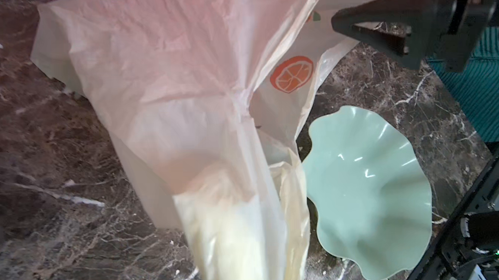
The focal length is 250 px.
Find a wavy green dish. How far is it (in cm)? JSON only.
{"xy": [367, 183], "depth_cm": 41.5}
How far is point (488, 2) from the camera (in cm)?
13.9
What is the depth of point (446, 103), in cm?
59.1
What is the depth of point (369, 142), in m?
0.407
